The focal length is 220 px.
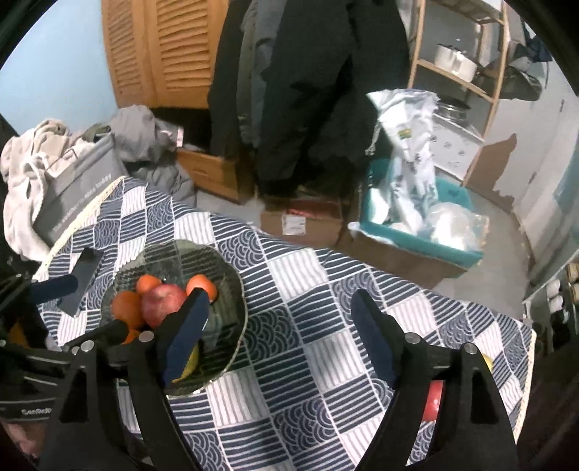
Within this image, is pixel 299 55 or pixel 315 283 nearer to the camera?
pixel 315 283

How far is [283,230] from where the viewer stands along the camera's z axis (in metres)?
0.74

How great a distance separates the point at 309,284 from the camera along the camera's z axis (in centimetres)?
32.3

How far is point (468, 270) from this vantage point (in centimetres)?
43.3

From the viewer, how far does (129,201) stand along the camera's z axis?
17.60 inches

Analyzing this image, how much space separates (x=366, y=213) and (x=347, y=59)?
0.36 metres

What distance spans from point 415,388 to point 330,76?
51.5cm

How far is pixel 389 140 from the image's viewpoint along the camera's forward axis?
400 mm

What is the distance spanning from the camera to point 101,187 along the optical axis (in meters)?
0.46

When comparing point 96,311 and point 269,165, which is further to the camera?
point 269,165

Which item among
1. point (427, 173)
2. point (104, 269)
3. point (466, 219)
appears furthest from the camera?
point (427, 173)

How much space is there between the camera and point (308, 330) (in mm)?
279

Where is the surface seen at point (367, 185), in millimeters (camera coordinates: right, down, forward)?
(220, -124, 523)

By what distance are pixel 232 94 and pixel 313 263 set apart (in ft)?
1.54

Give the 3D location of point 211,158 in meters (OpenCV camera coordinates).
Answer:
(-0.269, -0.296, 0.814)

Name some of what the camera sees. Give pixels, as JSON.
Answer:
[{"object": "yellowish fruit", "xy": [487, 361]}]

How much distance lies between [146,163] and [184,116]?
286 millimetres

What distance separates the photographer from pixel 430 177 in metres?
0.51
